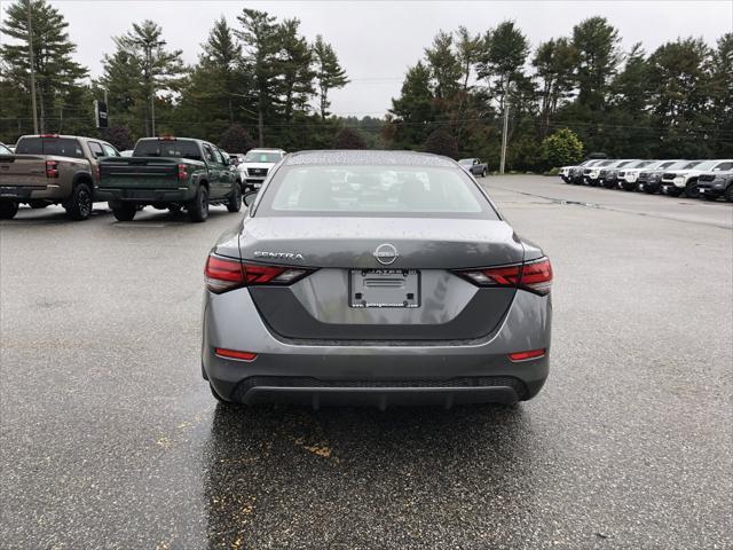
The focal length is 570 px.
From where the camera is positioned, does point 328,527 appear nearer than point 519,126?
Yes

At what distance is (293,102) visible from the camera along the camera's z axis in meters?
74.9

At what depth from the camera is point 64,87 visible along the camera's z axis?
7038 cm

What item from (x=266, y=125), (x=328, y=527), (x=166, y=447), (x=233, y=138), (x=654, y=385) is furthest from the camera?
(x=266, y=125)

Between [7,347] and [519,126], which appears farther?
[519,126]

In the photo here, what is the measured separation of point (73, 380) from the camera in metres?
3.84

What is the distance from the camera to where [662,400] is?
3686mm

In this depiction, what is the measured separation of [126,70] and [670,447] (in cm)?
8749

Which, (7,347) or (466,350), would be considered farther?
(7,347)

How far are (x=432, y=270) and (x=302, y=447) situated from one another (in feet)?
4.01

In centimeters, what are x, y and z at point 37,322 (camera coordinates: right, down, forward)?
(-305, 44, 524)

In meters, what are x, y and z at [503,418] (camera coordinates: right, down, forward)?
(0.82, 0.86, 3.39)

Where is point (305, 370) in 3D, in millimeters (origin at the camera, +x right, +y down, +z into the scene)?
(-276, 431, 2553)

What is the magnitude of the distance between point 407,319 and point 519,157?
71.3 m

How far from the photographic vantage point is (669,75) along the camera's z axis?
249ft

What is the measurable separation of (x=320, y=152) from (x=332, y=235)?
1.83 metres

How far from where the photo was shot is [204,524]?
2.35 m

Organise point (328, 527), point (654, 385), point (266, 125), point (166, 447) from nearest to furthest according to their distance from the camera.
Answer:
point (328, 527) → point (166, 447) → point (654, 385) → point (266, 125)

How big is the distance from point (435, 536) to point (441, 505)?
22cm

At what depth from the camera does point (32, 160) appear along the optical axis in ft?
39.1

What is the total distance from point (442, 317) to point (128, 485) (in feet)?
5.40

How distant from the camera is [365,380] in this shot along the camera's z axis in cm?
257

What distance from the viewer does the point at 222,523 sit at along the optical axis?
7.75 ft
